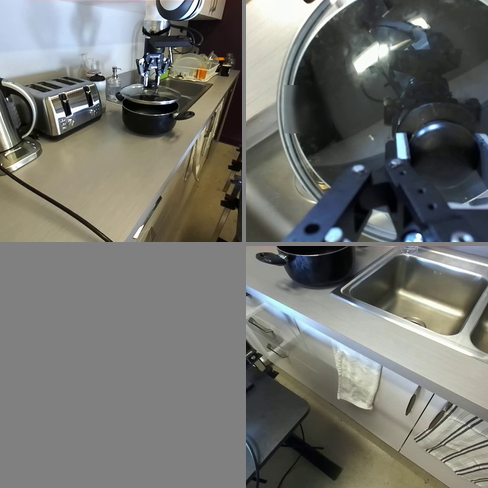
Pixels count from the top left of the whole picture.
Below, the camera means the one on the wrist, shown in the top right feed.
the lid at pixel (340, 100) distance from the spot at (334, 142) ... 4.0 centimetres
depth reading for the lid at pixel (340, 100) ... 21.7 centimetres
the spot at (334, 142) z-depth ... 23.1 centimetres
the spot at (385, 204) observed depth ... 12.2 centimetres
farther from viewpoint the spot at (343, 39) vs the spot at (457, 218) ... The spot at (343, 39)
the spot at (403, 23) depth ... 17.3 centimetres
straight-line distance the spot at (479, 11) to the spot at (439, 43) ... 3.4 centimetres
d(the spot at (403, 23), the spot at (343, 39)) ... 5.1 centimetres
